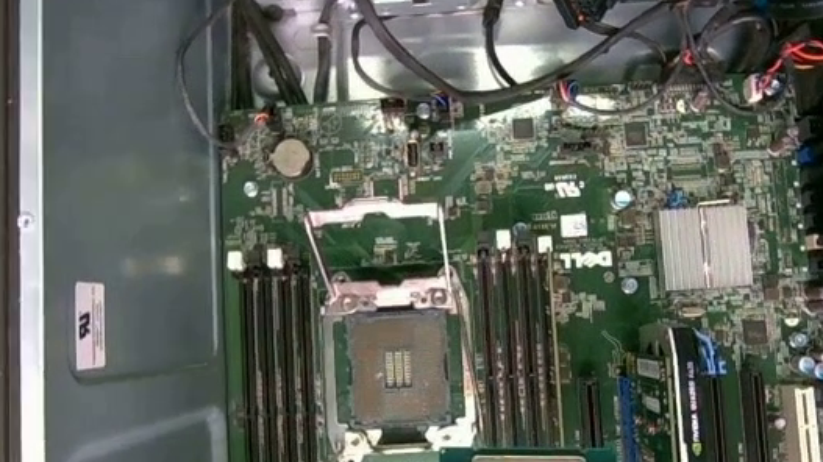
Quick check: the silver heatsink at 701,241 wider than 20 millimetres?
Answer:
yes
